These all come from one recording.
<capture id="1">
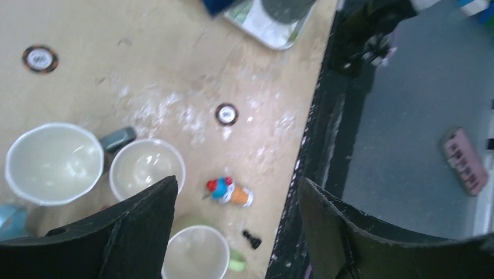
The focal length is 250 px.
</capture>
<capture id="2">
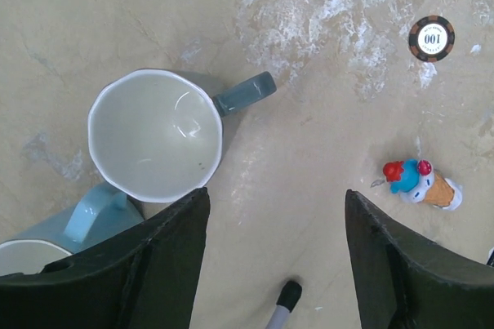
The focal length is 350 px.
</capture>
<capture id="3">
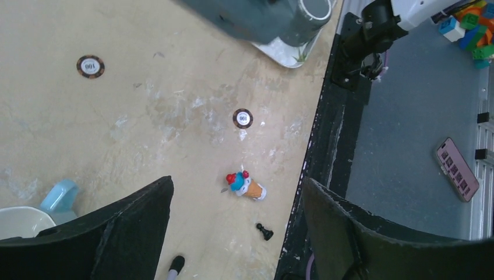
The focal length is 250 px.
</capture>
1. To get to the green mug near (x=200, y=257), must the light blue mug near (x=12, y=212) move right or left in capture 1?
right
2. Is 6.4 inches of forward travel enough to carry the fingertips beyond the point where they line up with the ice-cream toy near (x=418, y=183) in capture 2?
yep
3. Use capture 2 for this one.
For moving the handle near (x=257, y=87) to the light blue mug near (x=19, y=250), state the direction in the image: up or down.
down
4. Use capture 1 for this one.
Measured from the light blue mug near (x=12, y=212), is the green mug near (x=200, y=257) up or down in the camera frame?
down
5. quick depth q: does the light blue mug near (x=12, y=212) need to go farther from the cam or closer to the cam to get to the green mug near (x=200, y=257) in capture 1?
farther
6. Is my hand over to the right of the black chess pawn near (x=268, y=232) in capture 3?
nope
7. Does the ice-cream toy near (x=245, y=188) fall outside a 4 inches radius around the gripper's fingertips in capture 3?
yep
